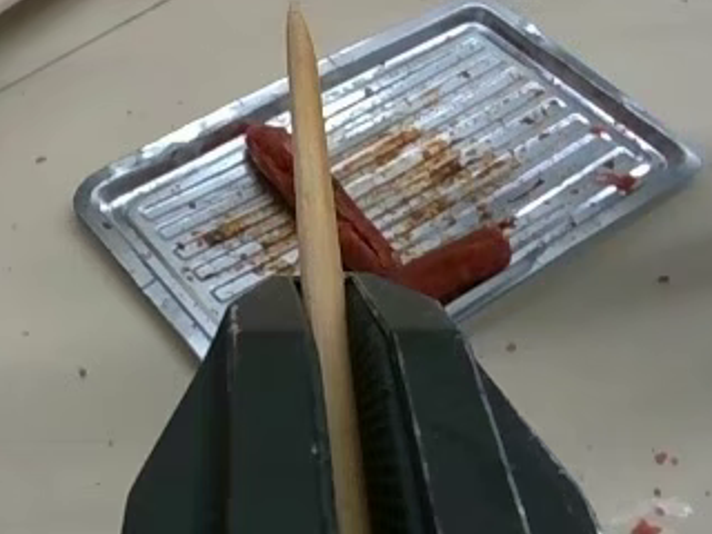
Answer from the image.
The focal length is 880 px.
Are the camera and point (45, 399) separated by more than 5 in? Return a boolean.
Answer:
true
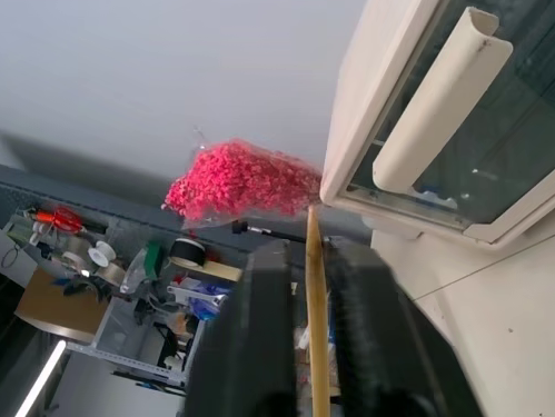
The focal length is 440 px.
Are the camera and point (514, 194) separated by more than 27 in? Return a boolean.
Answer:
false
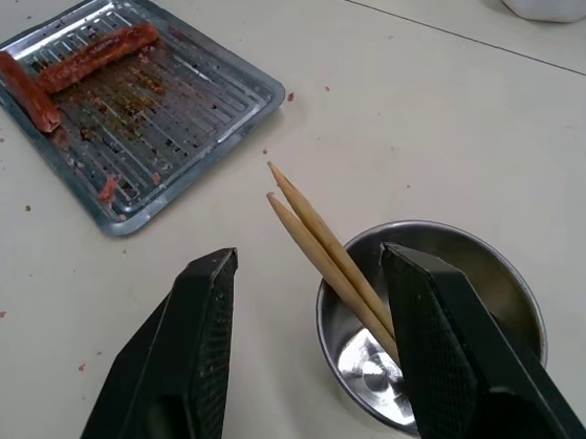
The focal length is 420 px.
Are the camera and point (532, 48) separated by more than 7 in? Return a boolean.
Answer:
true
